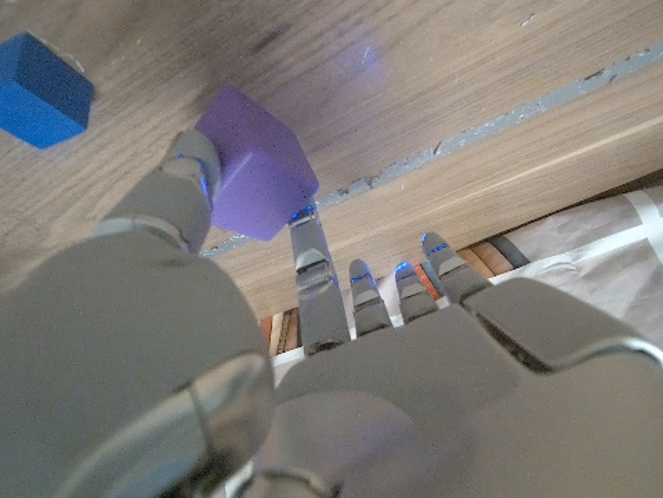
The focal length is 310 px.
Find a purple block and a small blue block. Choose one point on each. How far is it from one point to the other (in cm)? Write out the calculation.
Purple block: pixel (268, 179), depth ≈ 13.2 cm
Small blue block: pixel (29, 94), depth ≈ 11.6 cm
Difference in the image plane ≈ 8.8 cm
Depth difference = 13.2 - 11.6 = 1.6 cm
Distance = √(difference in the image plane² + depth difference²) = √(8.8² + 1.6²) = 8.9 cm
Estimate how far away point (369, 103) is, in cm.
18.9
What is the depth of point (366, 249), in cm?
39.3
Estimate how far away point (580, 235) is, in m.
0.401
